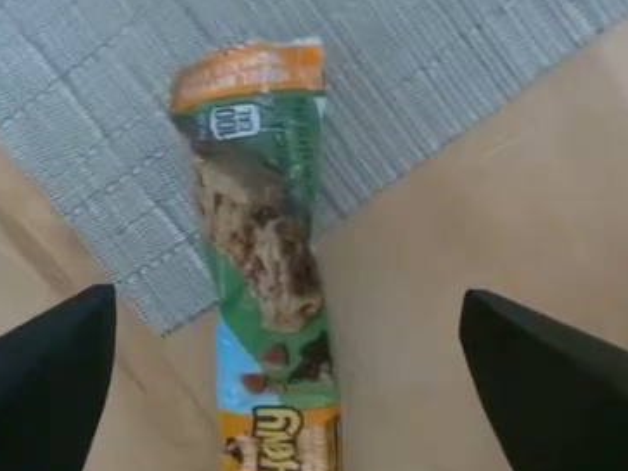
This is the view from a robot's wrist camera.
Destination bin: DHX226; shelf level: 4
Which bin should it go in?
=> Bin DHX226
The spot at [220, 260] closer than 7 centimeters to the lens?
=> no
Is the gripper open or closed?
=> The gripper is open, with a wide gap between its two dark fingers.
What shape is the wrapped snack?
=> Long and narrow, roughly rectangular
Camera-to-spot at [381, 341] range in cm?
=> 15.6
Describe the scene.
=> A snack bar in a colourful wrapper lies partly on a grey textured cloth or mat and partly on a light brown surface. Two dark gripper fingers reach in from the left and right edges, on either side of the bar.
